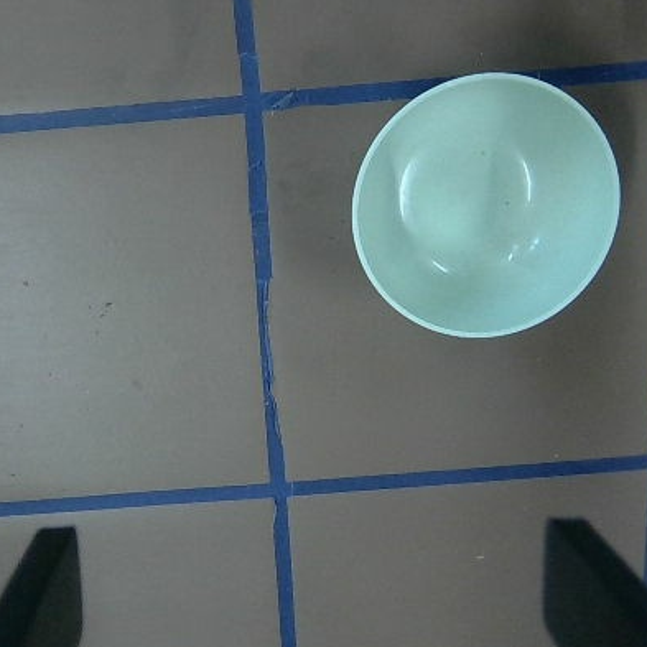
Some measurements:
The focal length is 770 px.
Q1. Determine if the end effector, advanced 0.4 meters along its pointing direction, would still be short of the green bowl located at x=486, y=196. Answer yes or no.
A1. No

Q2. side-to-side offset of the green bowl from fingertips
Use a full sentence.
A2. Seen from the wrist camera, the green bowl is offset from the fingertips by 0.122 meters right.

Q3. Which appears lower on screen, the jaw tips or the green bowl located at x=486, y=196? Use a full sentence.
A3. The jaw tips are lower in the image.

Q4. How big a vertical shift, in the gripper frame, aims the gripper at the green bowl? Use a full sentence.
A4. Relative to where the jaws point in the wrist view, the green bowl is 0.065 meters up.

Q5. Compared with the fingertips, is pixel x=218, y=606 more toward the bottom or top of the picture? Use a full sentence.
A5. Pixel x=218, y=606 is closer to the bottom edge than the fingertips.

